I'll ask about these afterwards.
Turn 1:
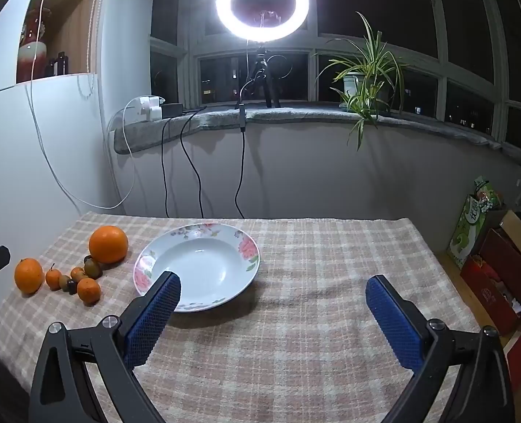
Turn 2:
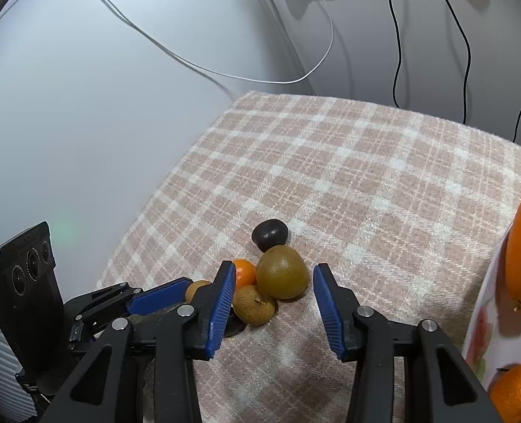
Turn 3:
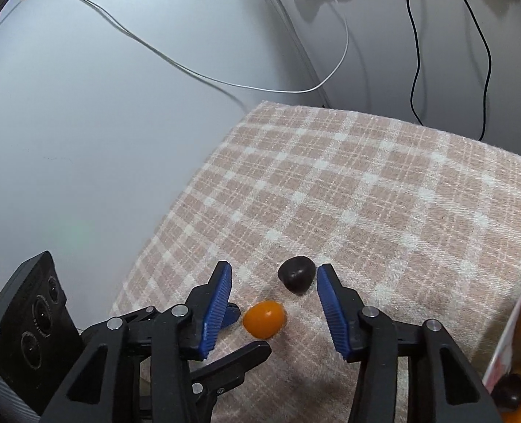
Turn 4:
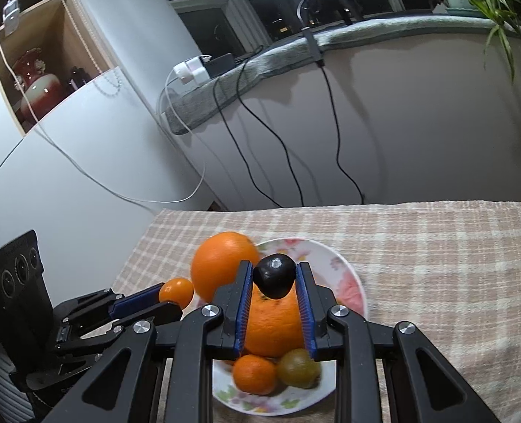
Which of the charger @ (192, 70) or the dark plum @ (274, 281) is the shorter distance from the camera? Closer: the dark plum
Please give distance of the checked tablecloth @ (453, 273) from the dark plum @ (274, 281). Close to 17.3 cm.
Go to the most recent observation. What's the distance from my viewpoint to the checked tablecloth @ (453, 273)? Depth: 14.5 cm.
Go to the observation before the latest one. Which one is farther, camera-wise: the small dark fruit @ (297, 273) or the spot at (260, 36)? The spot at (260, 36) is the farther one.
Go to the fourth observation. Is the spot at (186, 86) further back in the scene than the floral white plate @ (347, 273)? yes
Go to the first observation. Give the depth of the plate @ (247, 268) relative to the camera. 28.4 cm or so.
